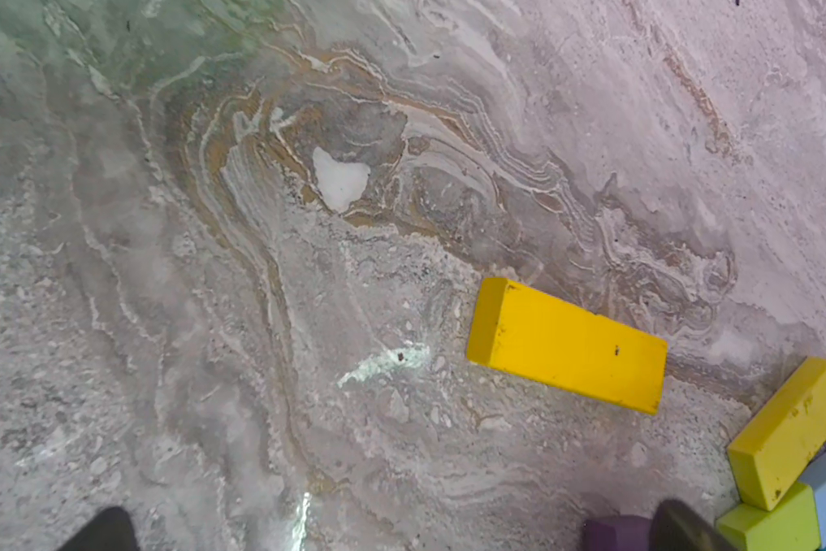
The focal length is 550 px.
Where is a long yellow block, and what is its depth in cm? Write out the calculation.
Position in the image: (538, 337)
Opposite edges: (557, 386), (581, 308)
Apparent span = sqrt((581 - 557)^2 + (386 - 308)^2) = 82 px
Actual span ≈ 2.9 cm
Distance from the camera = focal length * actual span / apparent span = 550 * 2.9 / 82 = 19.5 cm
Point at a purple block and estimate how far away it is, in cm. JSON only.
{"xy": [614, 537], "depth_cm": 21.3}
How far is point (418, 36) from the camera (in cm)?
20.1
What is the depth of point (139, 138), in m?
0.155
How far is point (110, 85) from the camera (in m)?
0.152
